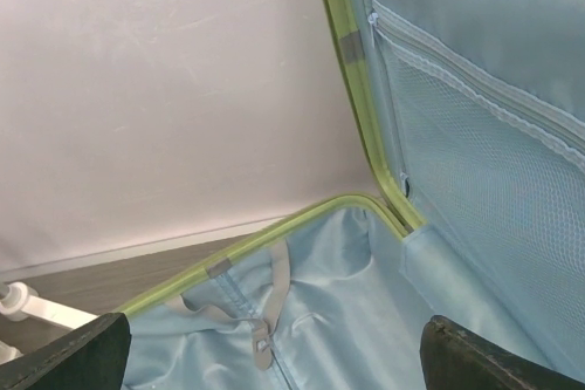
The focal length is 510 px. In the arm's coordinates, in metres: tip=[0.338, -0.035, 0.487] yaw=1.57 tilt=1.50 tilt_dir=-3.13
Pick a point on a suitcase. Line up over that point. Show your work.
Suitcase: pixel (566, 98)
Going straight down, the gripper lands: below the picture
Offset right in the picture ≈ 0.137 m
Offset up in the picture ≈ 0.139 m
Picture right, in the arm's axes = (cos(yaw), sin(yaw)) = (cos(1.57), sin(1.57)) = (0.001, 1.000)
Picture up, in the arm's axes = (-sin(yaw), cos(yaw)) = (-1.000, 0.001)
Move = offset right × picture right + offset up × picture up = 0.137 × (0.001, 1.000) + 0.139 × (-1.000, 0.001) = (-0.139, 0.137) m
Goal = tip + move = (0.338, -0.035) + (-0.139, 0.137) = (0.199, 0.102) m
Length of the move = √((-0.139)² + 0.137²) = 0.195 m
Already lined up (within 0.02 m)? 0.195 ≥ 0.02, so no
